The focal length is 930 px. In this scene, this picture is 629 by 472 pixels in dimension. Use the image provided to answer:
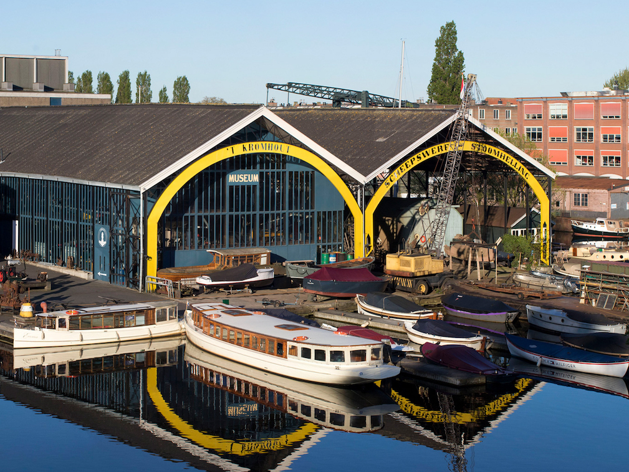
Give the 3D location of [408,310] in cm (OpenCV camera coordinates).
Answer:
(433, 347, 4342)

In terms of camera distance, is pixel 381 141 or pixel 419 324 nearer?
pixel 419 324

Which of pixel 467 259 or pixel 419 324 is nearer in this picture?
pixel 419 324

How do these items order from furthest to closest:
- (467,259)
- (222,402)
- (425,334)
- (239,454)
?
1. (467,259)
2. (425,334)
3. (222,402)
4. (239,454)

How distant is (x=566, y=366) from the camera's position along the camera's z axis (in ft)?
120

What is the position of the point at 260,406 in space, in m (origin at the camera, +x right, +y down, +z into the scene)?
(-1.83, 5.76, 31.42)

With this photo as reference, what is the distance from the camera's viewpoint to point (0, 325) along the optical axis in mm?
38577

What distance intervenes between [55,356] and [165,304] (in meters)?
5.43

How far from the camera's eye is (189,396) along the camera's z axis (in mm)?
32245

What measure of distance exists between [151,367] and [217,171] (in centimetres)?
1586

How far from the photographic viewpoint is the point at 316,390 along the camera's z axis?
3358cm

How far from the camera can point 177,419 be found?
29.8 m

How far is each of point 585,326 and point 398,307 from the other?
27.3 feet

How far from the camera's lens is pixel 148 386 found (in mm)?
33471

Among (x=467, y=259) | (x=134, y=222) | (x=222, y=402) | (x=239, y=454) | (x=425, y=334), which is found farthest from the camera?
(x=467, y=259)

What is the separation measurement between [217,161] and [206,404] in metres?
19.9

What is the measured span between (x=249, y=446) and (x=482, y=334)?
1657 centimetres

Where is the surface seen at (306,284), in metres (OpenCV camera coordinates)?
(-0.42, 2.45, 47.54)

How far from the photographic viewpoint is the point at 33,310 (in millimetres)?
40976

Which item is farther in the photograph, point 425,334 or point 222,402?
point 425,334

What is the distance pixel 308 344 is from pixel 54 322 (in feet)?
37.0

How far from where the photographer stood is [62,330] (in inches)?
1493

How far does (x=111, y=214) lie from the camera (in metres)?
48.5
